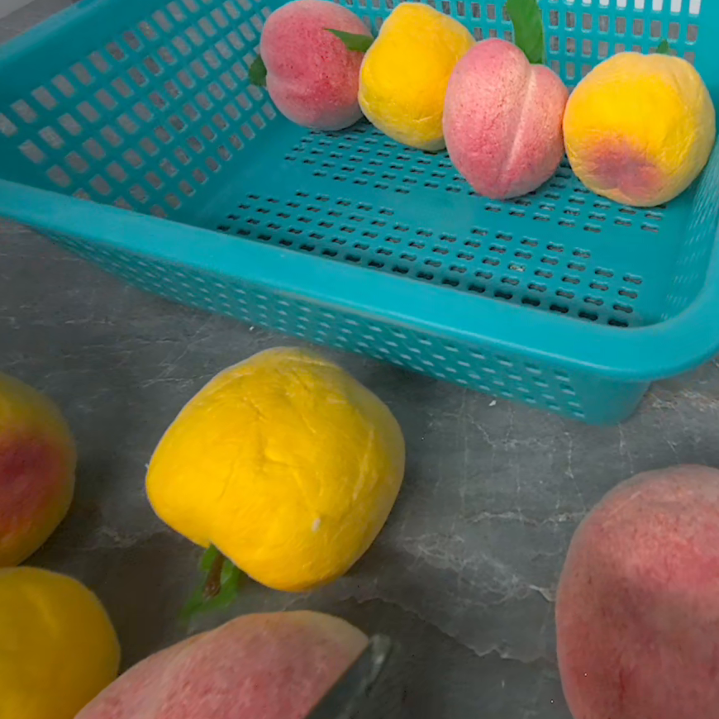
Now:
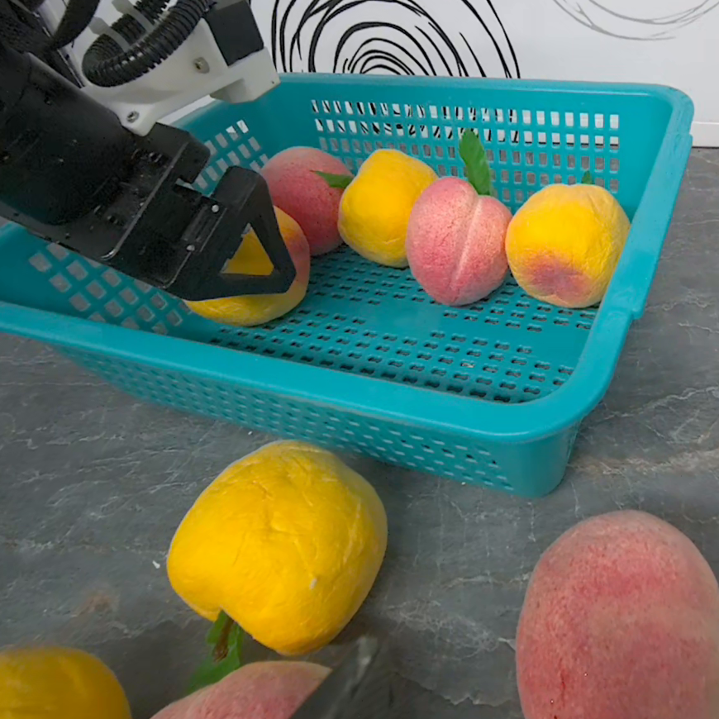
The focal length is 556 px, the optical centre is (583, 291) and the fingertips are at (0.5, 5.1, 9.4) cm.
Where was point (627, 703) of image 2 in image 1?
out of view
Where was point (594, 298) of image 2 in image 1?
[665, 197]
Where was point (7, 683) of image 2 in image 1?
out of view
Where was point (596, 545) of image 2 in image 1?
[666, 516]
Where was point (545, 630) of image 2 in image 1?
[599, 615]
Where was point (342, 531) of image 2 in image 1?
[351, 464]
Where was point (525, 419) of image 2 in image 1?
[630, 351]
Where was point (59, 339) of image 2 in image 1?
[31, 217]
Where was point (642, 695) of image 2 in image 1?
out of view
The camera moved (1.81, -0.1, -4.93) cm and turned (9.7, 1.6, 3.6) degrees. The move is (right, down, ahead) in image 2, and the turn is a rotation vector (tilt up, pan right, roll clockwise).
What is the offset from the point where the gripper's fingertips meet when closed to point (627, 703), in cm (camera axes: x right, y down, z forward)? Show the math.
Same point in image 1: out of view, so can't triangulate
Depth by eye ≈ 16.1 cm
Right of the camera ≈ 1.3 cm
Down from the camera ≈ 11.2 cm
Offset = (right, down, depth) - fingertips = (1.3, 11.2, 16.1) - (0.5, 5.1, 9.4) = (0.8, 6.1, 6.7) cm
Between the fingers? no
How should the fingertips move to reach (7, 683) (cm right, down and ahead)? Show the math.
Same point in image 1: out of view, so can't triangulate
Depth by eye ≈ 17.9 cm
Right of the camera ≈ -18.6 cm
Down from the camera ≈ 11.8 cm
Offset = (right, down, depth) - fingertips = (-18.6, 11.8, 17.9) - (0.5, 5.1, 9.4) = (-19.1, 6.7, 8.5) cm
Between the fingers? no
